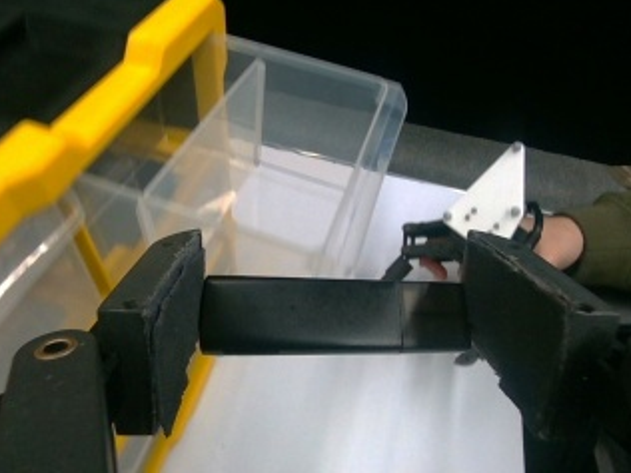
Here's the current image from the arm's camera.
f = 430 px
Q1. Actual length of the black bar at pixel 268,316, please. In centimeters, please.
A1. roughly 5.1 centimeters

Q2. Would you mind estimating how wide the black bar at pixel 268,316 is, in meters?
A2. roughly 0.014 meters

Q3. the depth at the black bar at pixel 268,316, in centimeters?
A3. roughly 8.3 centimeters

